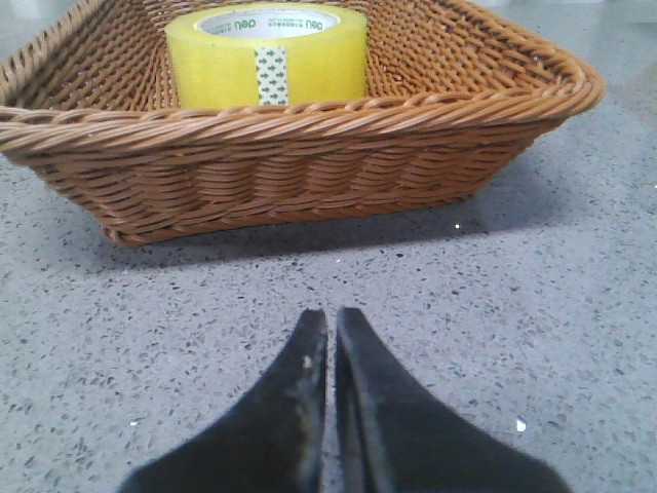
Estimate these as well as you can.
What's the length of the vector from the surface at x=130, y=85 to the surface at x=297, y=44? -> It's about 0.126 m.
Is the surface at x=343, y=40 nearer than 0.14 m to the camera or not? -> No.
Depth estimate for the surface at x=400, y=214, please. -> Roughly 0.236 m.
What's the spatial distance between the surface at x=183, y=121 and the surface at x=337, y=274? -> 0.082 m
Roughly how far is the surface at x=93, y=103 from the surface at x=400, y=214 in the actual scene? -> It's about 0.165 m.
